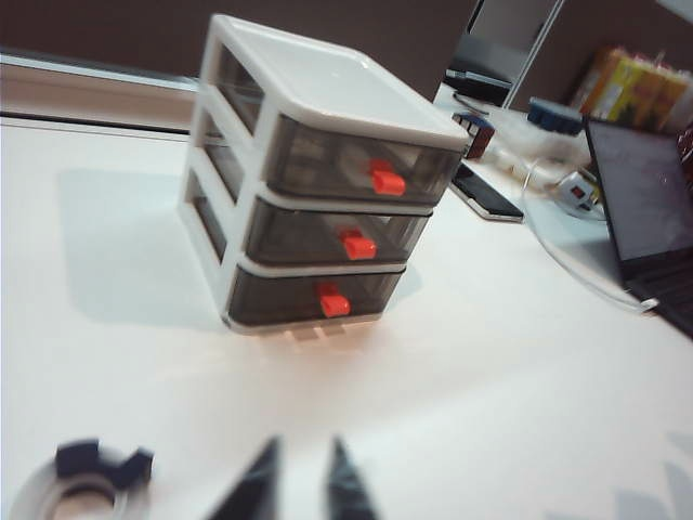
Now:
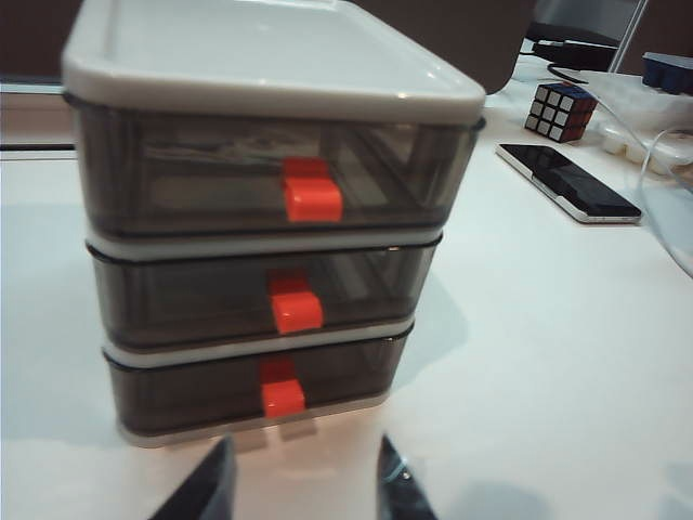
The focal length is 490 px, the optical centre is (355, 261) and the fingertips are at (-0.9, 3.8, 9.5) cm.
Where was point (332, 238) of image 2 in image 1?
[383, 206]
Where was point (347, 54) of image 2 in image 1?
[389, 99]
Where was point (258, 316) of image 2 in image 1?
[327, 252]
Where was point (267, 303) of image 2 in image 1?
[336, 243]
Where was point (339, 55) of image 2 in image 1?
[386, 100]
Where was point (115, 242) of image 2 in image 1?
[278, 196]
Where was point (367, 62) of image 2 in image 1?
[403, 106]
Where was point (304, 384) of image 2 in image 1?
[347, 298]
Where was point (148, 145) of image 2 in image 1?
[296, 143]
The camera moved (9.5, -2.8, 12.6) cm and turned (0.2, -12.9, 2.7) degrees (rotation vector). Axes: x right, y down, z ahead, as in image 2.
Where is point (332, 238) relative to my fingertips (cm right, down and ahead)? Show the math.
Match in image 1: (383, 206)
Lens distortion: small
With the camera's turn undone = (383, 206) rotated by (-0.2, 12.9, -2.7) degrees = (494, 202)
Disparity in x = 494 − 332 = 162 px
Pixels from centre = 494 − 355 = 139 px
Depth = (focal length × move right − pixels from centre × move ahead) / disparity = (490 × 9.5 − 139 × 12.6) / 162 = (4655 − 1751.4) / 162 = 2903.6 / 162 = 17.9 cm
Right of the camera = (x − centre x) × depth / focal length = (332 − 355) × 17.9 / 490 = -0.8 cm
Down from the camera = (y − centre y) × depth / focal length = (238 − 261) × 17.9 / 490 = -0.8 cm
Offset = (right, down, depth) − fingertips = (-0.8, -0.8, 17.9) − (-0.9, 3.8, 9.5) = (0.1, -4.6, 8.4) cm
Between the fingers? no
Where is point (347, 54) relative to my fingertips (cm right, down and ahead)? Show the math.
Match in image 1: (389, 99)
Lens distortion: small
With the camera's turn undone = (389, 99) rotated by (-0.2, 12.9, -2.7) degrees = (495, 90)
Disparity in x = 495 − 347 = 148 px
Pixels from centre = 495 − 355 = 140 px
Depth = (focal length × move right − pixels from centre × move ahead) / disparity = (490 × 9.5 − 140 × 12.6) / 148 = (4655 − 1764) / 148 = 2891 / 148 = 19.5 cm
Right of the camera = (x − centre x) × depth / focal length = (347 − 355) × 19.5 / 490 = -0.3 cm
Down from the camera = (y − centre y) × depth / focal length = (54 − 261) × 19.5 / 490 = -8.2 cm
Offset = (right, down, depth) − fingertips = (-0.3, -8.2, 19.5) − (-0.9, 3.8, 9.5) = (0.6, -12.0, 10.0) cm
Between the fingers? no
